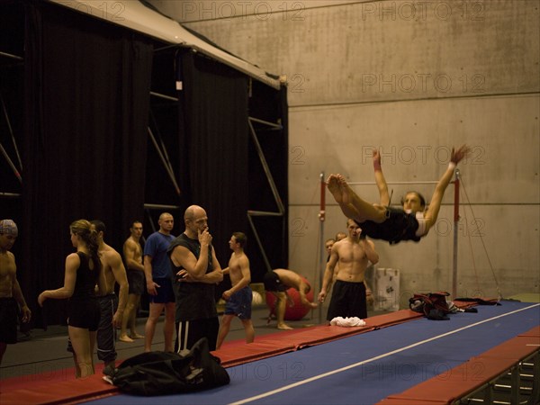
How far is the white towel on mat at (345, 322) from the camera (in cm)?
741.8
